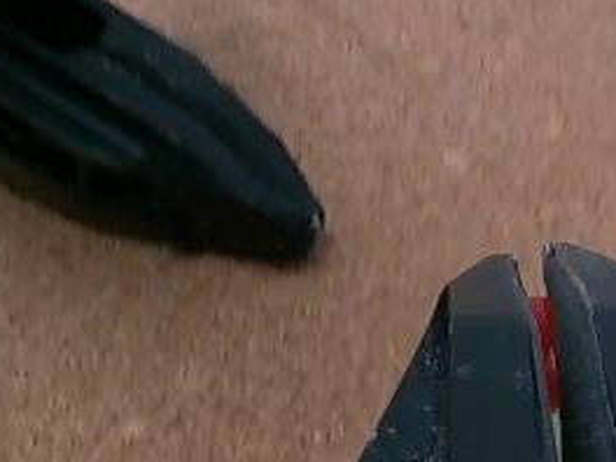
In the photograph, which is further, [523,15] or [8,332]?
[523,15]

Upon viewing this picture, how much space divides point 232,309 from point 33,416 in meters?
0.036

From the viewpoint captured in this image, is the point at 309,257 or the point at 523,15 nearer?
the point at 309,257

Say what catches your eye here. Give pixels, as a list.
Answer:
- red pushpin [542, 313]

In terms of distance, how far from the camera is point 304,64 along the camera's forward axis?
0.222m

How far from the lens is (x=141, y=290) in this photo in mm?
172

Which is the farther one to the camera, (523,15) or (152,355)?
(523,15)

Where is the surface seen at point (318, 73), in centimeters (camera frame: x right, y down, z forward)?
(0.3, -3.8, 22.0)

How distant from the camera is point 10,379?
15.9 cm

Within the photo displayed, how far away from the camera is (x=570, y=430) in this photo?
0.241ft

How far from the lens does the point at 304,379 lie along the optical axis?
158 millimetres

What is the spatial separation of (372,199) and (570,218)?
4.1 cm

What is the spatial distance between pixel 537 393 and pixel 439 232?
113 millimetres

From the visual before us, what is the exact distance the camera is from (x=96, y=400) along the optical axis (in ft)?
0.511

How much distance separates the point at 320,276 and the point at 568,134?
7.1cm

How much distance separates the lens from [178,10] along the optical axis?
0.783 feet

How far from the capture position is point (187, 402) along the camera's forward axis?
155mm

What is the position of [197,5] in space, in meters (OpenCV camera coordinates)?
(-0.028, -0.058, 0.241)
